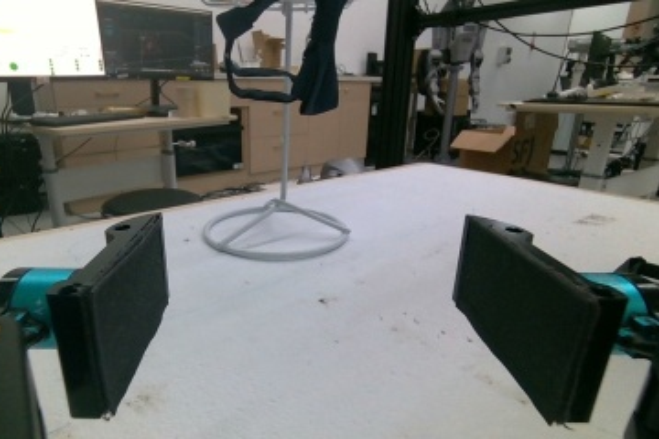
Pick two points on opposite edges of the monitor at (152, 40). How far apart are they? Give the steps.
True size ≈ 50.5 cm
Opposite edges: (103, 40), (211, 40)
Size in the image = 211 - 103 = 108 px
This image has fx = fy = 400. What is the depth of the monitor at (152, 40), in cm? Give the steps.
Distance = focal length * true size / size in the image = 400 * 50.5 / 108 = 187.0 cm
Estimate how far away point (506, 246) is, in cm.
8.2
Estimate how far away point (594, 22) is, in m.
3.483
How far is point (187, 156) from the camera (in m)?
2.834
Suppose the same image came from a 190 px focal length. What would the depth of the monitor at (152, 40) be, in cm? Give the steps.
Distance = focal length * true size / size in the image = 190 * 50.5 / 108 = 88.8 cm
